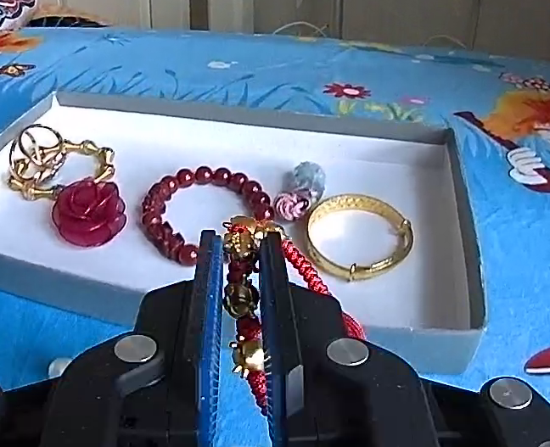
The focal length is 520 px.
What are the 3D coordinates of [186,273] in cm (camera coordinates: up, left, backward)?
(-2.7, 4.5, -26.9)

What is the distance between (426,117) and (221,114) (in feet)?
0.57

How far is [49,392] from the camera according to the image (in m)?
0.07

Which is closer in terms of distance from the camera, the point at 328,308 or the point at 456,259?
the point at 328,308

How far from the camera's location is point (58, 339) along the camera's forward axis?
0.768 feet

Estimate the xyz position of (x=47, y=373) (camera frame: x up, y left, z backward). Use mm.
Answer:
(-73, 101, -218)

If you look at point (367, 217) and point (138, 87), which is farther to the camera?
point (138, 87)

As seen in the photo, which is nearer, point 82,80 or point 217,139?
point 217,139

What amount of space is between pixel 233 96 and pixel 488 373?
0.31 metres

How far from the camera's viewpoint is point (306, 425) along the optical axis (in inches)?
2.82

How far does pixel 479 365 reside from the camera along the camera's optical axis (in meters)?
0.23

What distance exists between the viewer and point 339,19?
0.78 m

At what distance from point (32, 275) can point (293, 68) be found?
0.34 metres

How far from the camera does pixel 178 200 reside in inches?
12.46

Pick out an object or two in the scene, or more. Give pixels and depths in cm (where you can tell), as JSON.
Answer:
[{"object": "red cord bracelet", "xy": [303, 265]}, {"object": "rose pendant", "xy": [88, 212], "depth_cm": 27.5}]

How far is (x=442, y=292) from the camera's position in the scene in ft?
0.85

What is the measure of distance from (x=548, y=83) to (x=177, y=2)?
691mm

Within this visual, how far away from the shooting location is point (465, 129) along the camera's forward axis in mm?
400
